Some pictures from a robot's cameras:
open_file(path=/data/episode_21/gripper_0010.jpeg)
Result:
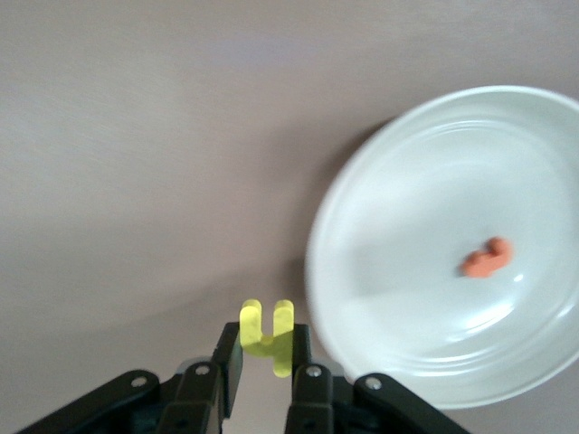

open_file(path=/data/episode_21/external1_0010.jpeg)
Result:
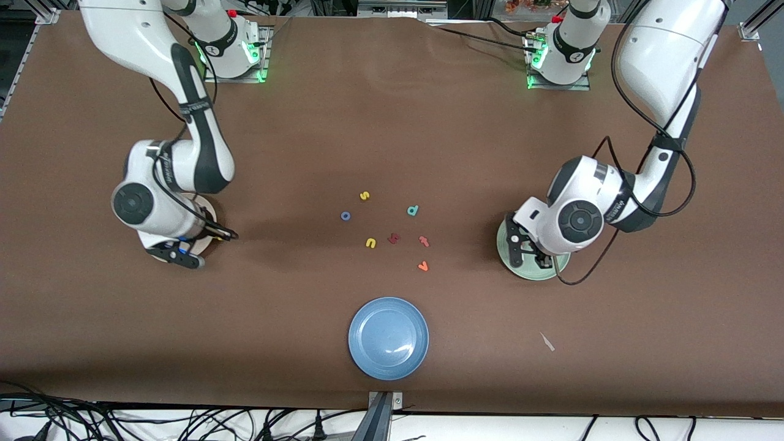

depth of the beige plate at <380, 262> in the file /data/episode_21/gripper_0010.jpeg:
21.6 centimetres
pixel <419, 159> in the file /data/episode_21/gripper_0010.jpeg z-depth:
20.0 centimetres
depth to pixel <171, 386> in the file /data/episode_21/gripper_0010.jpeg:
11.7 centimetres
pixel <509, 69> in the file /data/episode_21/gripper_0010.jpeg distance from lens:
19.7 centimetres
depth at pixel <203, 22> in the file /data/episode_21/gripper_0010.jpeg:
18.1 centimetres
